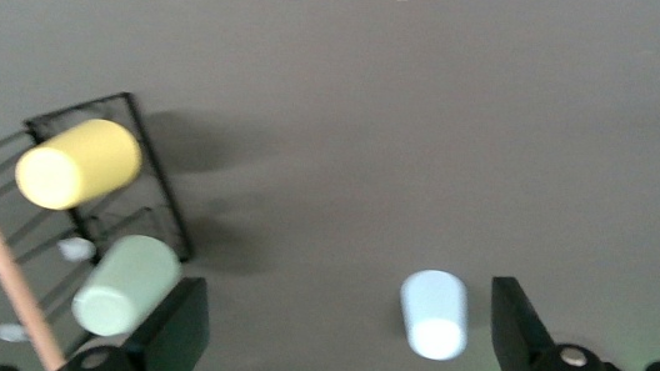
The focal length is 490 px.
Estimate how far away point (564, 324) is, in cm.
63.0
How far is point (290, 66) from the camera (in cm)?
53.9
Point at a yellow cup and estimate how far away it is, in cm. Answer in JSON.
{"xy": [89, 160], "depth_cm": 44.4}
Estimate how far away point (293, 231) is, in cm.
60.6
